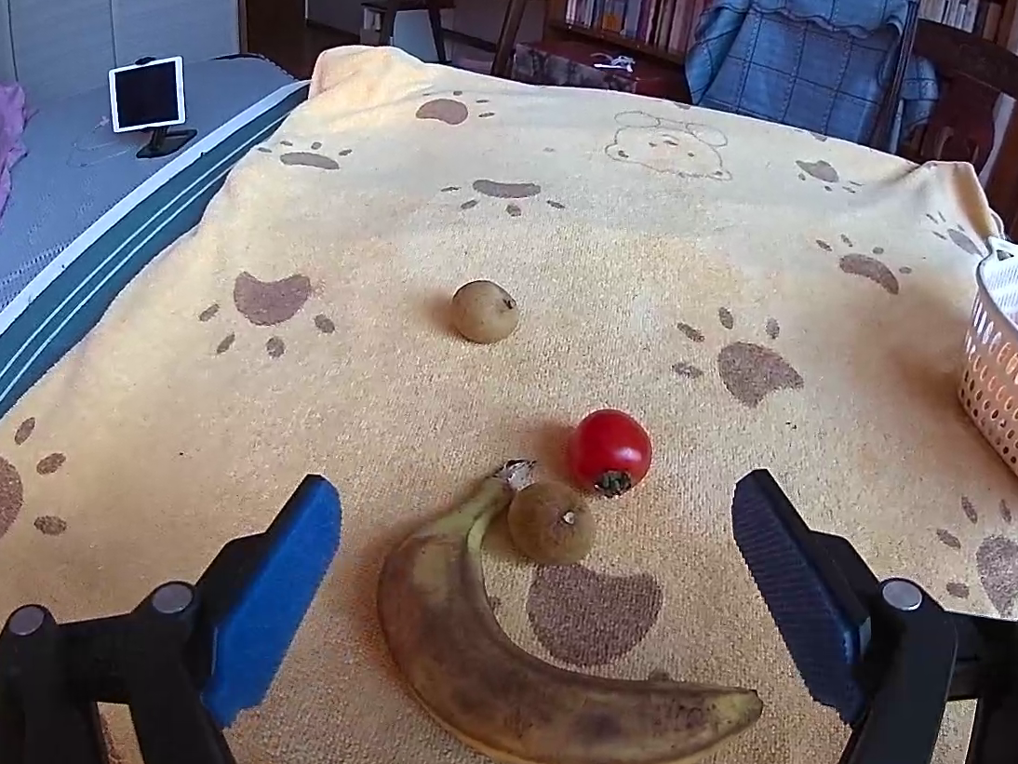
A robot must reject the incorrect claim about distance to the camera. Which does it reject: the small red tomato located at <606, 447> is nearer or the banana is nearer?
the small red tomato is nearer
If a cord tied at the lens exactly reached the banana, would it be too short for the small red tomato located at <606, 447>?
yes
